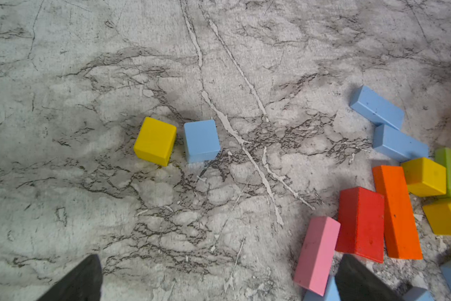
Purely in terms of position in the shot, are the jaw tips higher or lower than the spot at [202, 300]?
higher
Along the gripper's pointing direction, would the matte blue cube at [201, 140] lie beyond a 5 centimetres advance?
yes
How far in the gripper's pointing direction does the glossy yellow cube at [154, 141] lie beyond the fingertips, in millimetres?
117 millimetres
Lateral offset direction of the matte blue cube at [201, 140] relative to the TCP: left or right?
left
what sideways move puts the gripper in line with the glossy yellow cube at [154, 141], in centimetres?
left by 5.2 centimetres
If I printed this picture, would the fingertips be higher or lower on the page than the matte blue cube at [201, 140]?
lower
